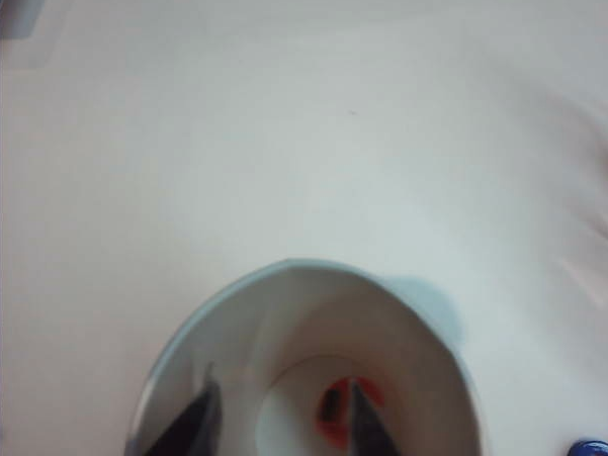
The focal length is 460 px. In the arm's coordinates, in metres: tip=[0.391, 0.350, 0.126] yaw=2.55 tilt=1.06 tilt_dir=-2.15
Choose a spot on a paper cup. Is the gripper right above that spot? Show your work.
Paper cup: at (297, 327)
Where the gripper would land: (307, 424)
Offset right in the picture ≈ -0.001 m
Offset up in the picture ≈ 0.023 m
Picture right, in the arm's axes = (cos(yaw), sin(yaw)) = (cos(2.55), sin(2.55)) = (-0.830, 0.558)
Picture up, in the arm's axes = (-sin(yaw), cos(yaw)) = (-0.558, -0.830)
Move = offset right * picture right + offset up * picture up = -0.001 * (-0.830, 0.558) + 0.023 * (-0.558, -0.830) = (-0.012, -0.020) m
Goal = tip + move = (0.391, 0.350) + (-0.012, -0.020) = (0.379, 0.330) m
Length of the move = sqrt((-0.012)^2 + (-0.020)^2) = 0.023 m
Lined up (within 0.02 m)? 0.023 >= 0.02, so no
